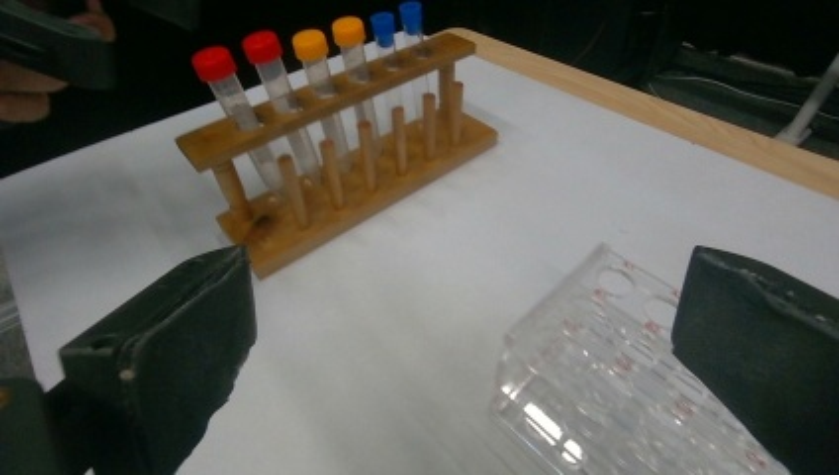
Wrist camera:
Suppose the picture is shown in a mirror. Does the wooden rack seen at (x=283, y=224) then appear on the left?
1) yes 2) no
2
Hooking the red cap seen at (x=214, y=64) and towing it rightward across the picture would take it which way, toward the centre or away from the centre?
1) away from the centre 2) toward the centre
2
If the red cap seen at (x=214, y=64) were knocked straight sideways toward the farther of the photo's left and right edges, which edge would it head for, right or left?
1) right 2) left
1
